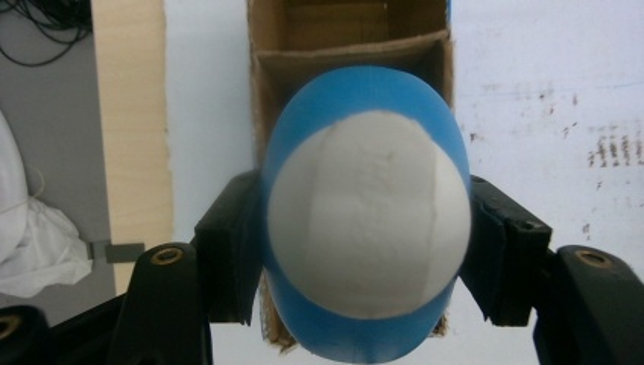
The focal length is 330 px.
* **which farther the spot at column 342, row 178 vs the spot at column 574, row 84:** spot at column 574, row 84
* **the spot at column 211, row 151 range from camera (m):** 0.338
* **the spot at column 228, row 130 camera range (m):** 0.335
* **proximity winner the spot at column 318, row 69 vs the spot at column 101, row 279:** spot at column 318, row 69
